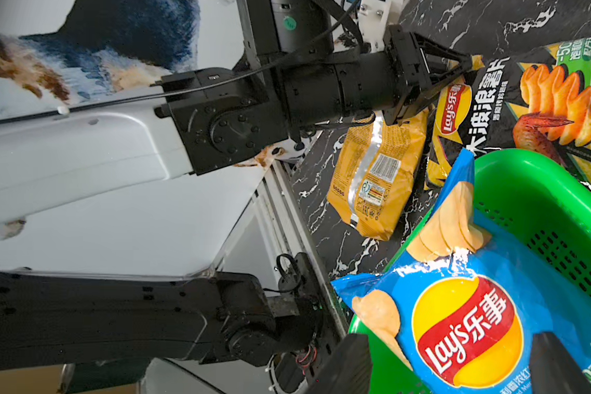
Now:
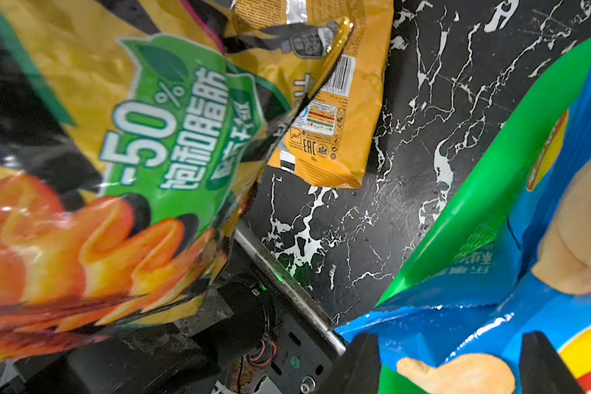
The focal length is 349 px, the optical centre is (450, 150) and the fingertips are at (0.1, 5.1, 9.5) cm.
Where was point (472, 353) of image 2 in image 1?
[378, 289]
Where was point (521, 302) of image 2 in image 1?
[400, 264]
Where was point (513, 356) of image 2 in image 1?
[397, 297]
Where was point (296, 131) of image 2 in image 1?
[360, 200]
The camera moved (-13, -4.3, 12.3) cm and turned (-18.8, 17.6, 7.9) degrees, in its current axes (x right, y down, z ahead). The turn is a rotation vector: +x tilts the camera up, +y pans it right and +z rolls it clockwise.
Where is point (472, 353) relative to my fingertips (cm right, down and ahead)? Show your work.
In image 1: (378, 289)
Lens distortion: small
Corrected for the turn = (378, 289) rotated by (18.8, -17.6, -7.9) degrees = (279, 191)
Shift in x = 279 − 472 = -193 px
Pixels from centre = 279 − 450 = -171 px
Depth = (focal length × move right − pixels from centre × move ahead) / shift = (349 × (-13) − (-171) × 12.3) / (-193) = (-4537 − (-2103.3)) / (-193) = -2433.7 / (-193) = 12.6 cm
Right of the camera ≈ 0.8 cm
Down from the camera ≈ 6.8 cm
Offset = (right, down, depth) − fingertips = (0.8, 6.8, 12.6) − (0.1, 5.1, 9.5) = (0.7, 1.7, 3.1) cm
Between the fingers? no
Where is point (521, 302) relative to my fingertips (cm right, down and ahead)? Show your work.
In image 1: (400, 264)
Lens distortion: small
Corrected for the turn = (400, 264) rotated by (18.8, -17.6, -7.9) degrees = (297, 163)
Shift in x = 297 − 521 = -224 px
Pixels from centre = 297 − 450 = -153 px
Depth = (focal length × move right − pixels from centre × move ahead) / shift = (349 × (-13) − (-153) × 12.3) / (-224) = (-4537 − (-1881.9)) / (-224) = -2655.1 / (-224) = 11.9 cm
Right of the camera ≈ 2.4 cm
Down from the camera ≈ 4.9 cm
Offset = (right, down, depth) − fingertips = (2.4, 4.9, 11.9) − (0.1, 5.1, 9.5) = (2.3, -0.2, 2.4) cm
Between the fingers? no
